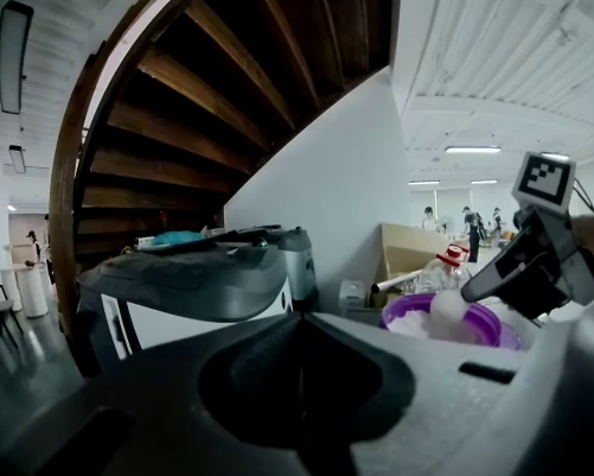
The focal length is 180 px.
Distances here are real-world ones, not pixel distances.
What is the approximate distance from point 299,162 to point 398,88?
1.216 meters

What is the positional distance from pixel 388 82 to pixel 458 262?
62.47 inches

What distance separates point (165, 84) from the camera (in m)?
0.491

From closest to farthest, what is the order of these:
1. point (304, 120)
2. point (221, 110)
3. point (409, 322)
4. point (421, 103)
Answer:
point (409, 322), point (221, 110), point (304, 120), point (421, 103)

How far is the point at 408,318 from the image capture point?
26.0 centimetres

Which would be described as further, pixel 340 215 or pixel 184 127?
pixel 340 215

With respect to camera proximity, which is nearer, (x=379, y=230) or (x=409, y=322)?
(x=409, y=322)

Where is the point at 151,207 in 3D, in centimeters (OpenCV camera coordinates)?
(-105.7, -20.6, 107.6)

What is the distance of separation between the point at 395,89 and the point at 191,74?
1689 millimetres

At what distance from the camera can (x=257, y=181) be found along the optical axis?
5.096 ft

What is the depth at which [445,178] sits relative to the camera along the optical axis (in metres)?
3.949

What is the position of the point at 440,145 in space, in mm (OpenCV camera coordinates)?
(2886, -1814, 2706)

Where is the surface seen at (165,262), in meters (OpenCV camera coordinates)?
(-0.302, 0.062, 0.359)

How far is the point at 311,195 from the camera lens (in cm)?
144.8

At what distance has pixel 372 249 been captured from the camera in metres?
1.382

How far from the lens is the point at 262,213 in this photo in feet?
5.230

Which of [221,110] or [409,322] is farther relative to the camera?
[221,110]

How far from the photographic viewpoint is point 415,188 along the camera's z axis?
182.42 inches

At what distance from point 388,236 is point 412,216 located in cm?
31.2

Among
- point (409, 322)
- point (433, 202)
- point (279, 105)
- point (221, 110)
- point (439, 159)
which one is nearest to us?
point (409, 322)

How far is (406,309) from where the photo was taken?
0.883 ft

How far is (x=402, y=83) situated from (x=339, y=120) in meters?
0.741

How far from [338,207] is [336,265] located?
1.591 ft
